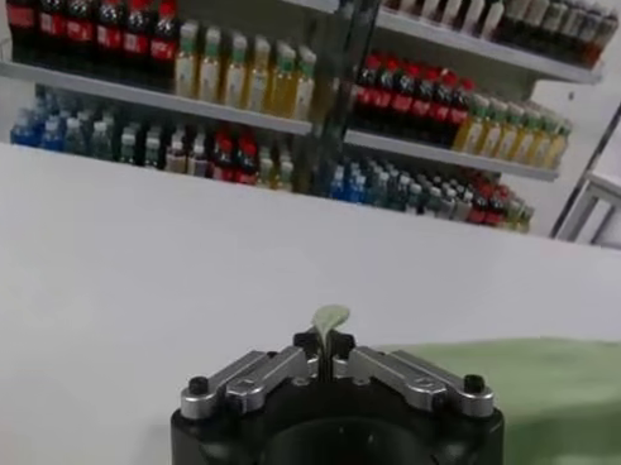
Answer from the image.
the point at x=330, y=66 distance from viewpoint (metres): 1.21
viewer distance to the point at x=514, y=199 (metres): 1.66
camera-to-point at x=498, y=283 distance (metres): 0.49
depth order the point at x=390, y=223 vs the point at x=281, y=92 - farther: point at x=281, y=92
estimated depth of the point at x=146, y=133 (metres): 1.35
